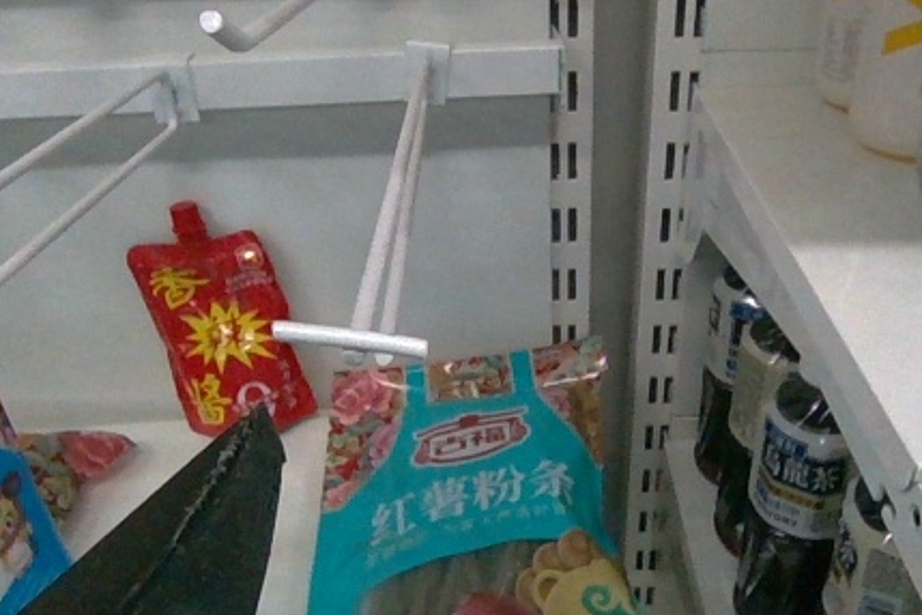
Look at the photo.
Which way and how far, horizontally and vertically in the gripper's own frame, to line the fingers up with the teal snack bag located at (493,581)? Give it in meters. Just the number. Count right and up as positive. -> -0.040, -0.305
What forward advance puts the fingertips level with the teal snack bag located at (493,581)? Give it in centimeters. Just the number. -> 22.4
